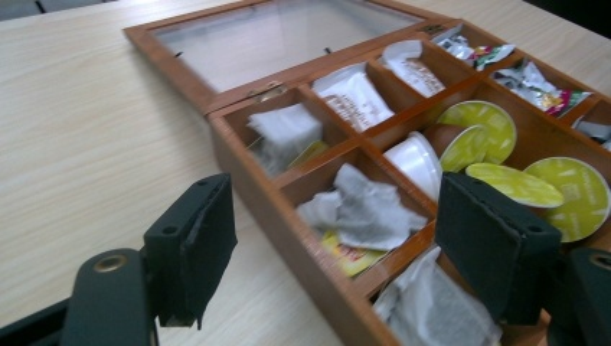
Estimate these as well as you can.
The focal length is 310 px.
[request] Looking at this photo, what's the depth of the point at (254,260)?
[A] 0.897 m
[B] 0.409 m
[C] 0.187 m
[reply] C
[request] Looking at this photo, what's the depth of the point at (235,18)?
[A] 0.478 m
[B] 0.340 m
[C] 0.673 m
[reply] B
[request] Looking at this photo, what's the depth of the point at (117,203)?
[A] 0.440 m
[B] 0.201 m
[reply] B
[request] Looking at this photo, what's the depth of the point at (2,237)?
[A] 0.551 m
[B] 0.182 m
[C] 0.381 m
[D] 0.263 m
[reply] B
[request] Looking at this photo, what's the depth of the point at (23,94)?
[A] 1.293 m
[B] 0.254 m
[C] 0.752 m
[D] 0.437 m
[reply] B
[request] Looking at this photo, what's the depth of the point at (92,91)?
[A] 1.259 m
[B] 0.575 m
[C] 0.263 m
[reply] C
